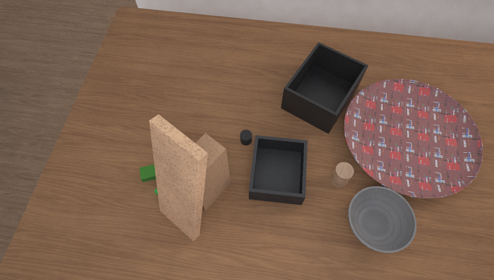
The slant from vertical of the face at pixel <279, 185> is 90 degrees.
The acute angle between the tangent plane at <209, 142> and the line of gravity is 90 degrees.
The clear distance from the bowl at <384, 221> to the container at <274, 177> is 7.6 centimetres.
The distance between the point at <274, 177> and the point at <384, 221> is 21.2 centimetres.
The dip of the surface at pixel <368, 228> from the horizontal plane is 0 degrees.
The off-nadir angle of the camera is 27 degrees.
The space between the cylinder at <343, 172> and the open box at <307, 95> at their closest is 8.3 centimetres.
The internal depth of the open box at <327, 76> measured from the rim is 6.6 centimetres.
